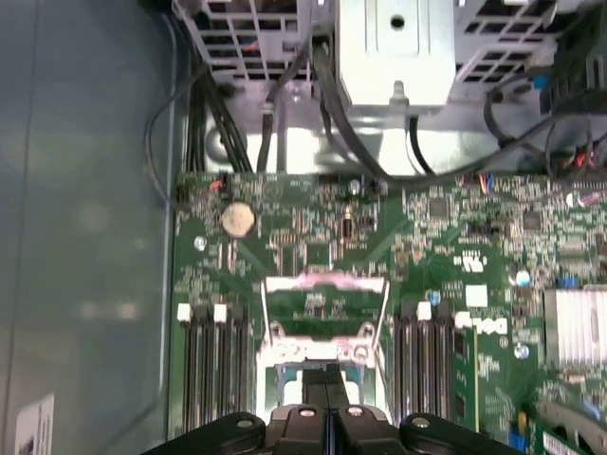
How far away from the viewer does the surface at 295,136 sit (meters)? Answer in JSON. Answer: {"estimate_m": 0.25}
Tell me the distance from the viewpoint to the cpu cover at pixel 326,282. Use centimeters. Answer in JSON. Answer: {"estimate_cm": 23}
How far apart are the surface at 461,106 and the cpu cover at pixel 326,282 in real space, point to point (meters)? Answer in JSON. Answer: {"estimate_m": 0.15}
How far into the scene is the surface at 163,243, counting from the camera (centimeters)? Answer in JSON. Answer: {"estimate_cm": 22}
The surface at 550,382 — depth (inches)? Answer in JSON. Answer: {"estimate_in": 9}
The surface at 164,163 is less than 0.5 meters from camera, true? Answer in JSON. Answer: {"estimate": true}
